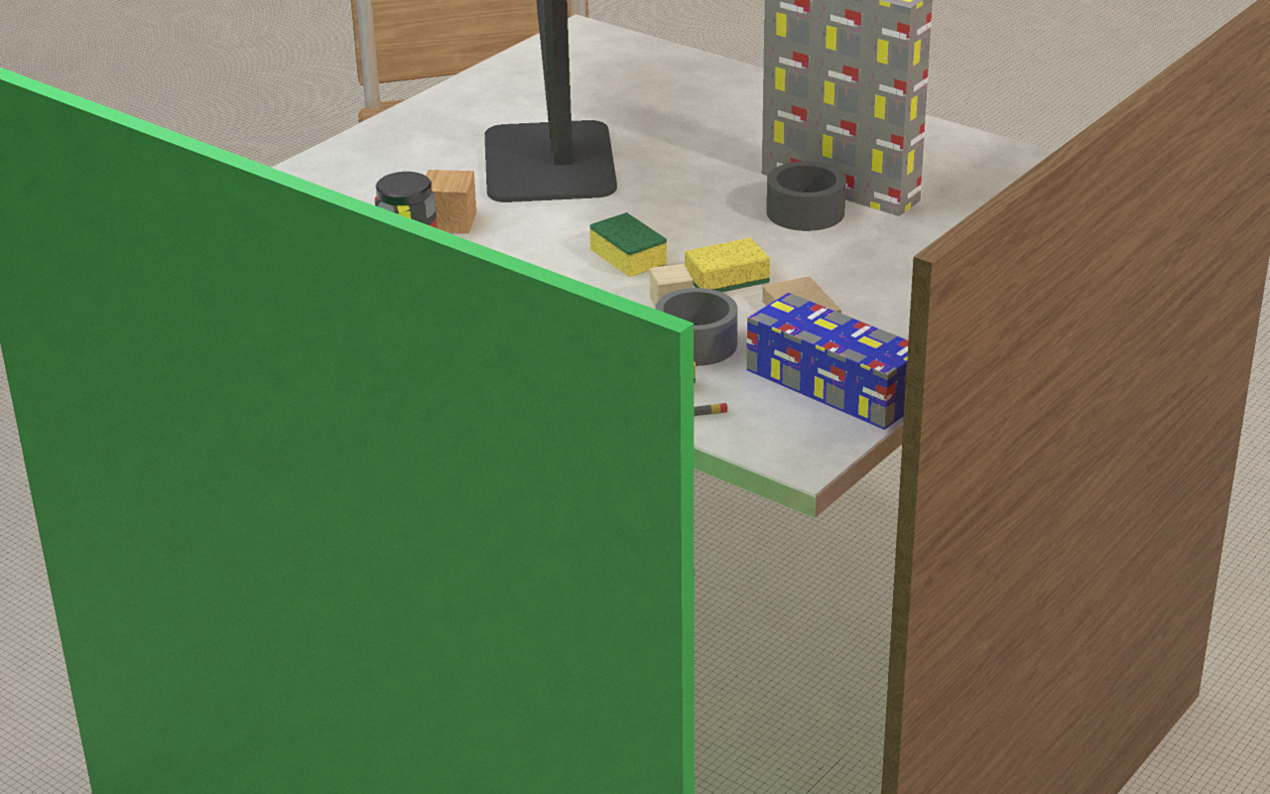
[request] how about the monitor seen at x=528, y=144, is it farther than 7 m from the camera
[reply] no
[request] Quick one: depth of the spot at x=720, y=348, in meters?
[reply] about 2.43 m
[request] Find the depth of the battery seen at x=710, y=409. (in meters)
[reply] about 2.34 m
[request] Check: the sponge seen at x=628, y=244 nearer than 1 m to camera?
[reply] no
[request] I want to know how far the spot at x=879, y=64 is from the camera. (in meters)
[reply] about 2.64 m
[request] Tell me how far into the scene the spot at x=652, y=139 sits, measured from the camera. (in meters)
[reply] about 2.93 m
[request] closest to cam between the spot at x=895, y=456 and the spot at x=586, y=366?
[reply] the spot at x=586, y=366
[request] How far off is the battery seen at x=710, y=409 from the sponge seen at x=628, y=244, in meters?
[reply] about 0.34 m
